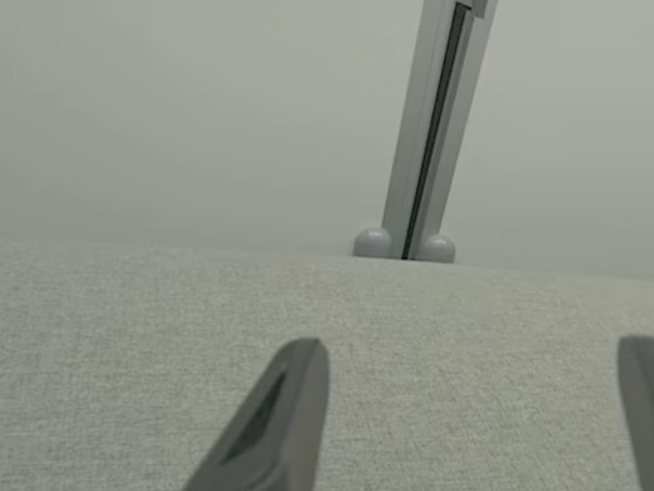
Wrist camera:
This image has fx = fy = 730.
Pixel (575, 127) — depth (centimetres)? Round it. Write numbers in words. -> Seventy-four centimetres.
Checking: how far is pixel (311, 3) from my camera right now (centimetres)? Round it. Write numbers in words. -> Sixty-seven centimetres.
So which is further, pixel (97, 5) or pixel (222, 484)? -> Pixel (97, 5).
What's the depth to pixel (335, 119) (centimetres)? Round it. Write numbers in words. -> Seventy-two centimetres.
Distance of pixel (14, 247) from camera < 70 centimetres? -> Yep.
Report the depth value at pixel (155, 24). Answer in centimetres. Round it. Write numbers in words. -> Sixty-six centimetres.
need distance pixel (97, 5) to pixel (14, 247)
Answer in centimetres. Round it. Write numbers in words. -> Thirty-two centimetres.
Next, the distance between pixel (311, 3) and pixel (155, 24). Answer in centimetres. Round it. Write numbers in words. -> Thirteen centimetres.
